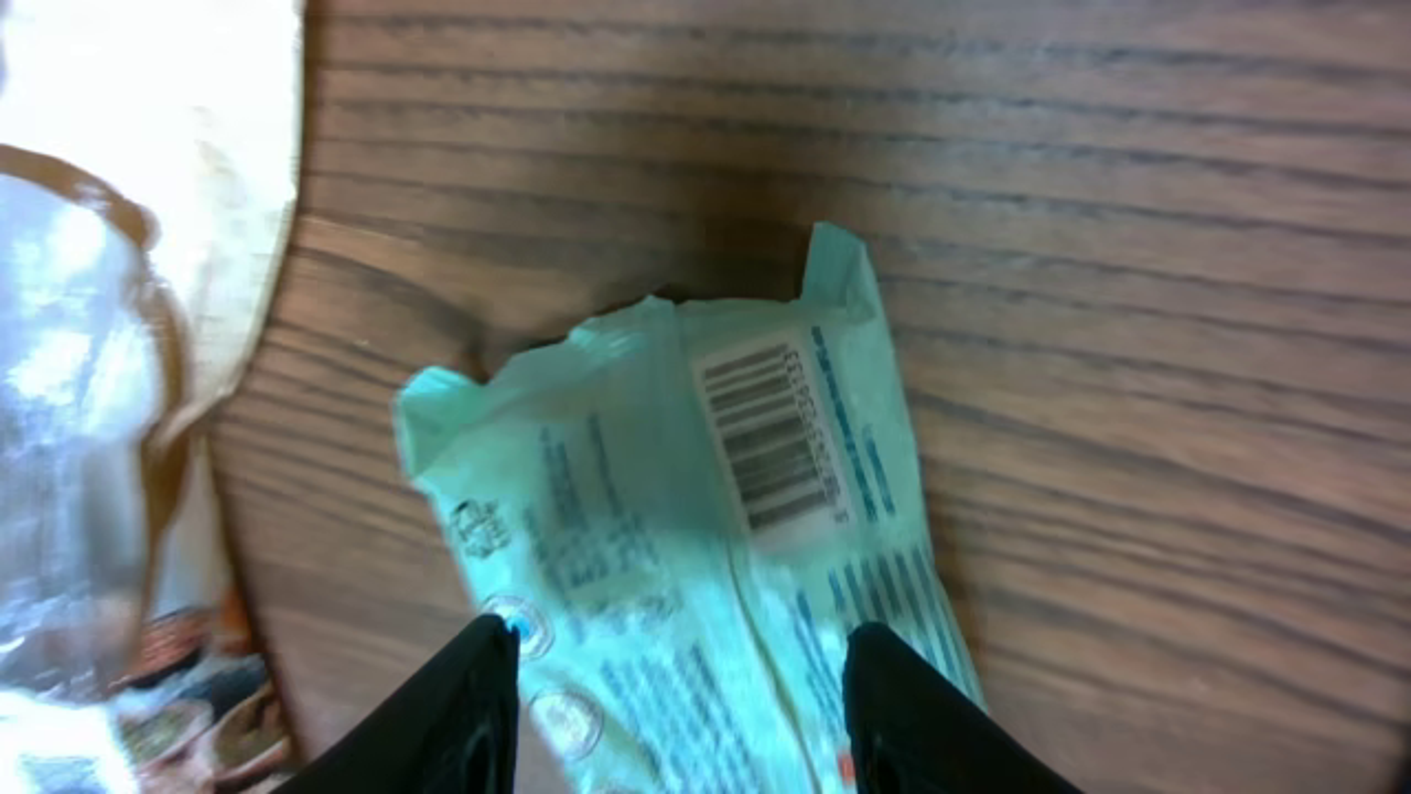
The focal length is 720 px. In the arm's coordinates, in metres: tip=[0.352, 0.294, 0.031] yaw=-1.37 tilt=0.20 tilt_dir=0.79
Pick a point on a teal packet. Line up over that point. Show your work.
Teal packet: at (669, 481)
Where the gripper would land: (711, 590)
Gap right in the image ~ -0.007 m
Gap up in the image ~ 0.017 m
Image right, in the arm's axes = (cos(yaw), sin(yaw)) = (cos(-1.37), sin(-1.37)) = (0.199, -0.980)
Image up, in the arm's axes = (-sin(yaw), cos(yaw)) = (0.980, 0.199)
Move = gap right * image right + gap up * image up = -0.007 * (0.199, -0.980) + 0.017 * (0.980, 0.199) = (0.015, 0.010) m
New position = tip + move = (0.352, 0.294) + (0.015, 0.010) = (0.367, 0.304) m
Distance to move = sqrt(0.015**2 + 0.010**2) = 0.018 m
Lined up already (within 0.02 m)? 0.018 < 0.02, so yes
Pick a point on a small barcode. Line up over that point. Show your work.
Small barcode: at (757, 384)
Where the gripper would land: (711, 590)
Gap right in the image ~ 0.006 m
Gap up in the image ~ 0.031 m
Image right, in the arm's axes = (cos(yaw), sin(yaw)) = (cos(-1.37), sin(-1.37)) = (0.199, -0.980)
Image up, in the arm's axes = (-sin(yaw), cos(yaw)) = (0.980, 0.199)
Move = gap right * image right + gap up * image up = 0.006 * (0.199, -0.980) + 0.031 * (0.980, 0.199) = (0.032, 0.000) m
New position = tip + move = (0.352, 0.294) + (0.032, 0.000) = (0.384, 0.294) m
Distance to move = sqrt(0.032**2 + 0.000**2) = 0.032 m
Lined up already (within 0.02 m)? 0.032 >= 0.02, so no
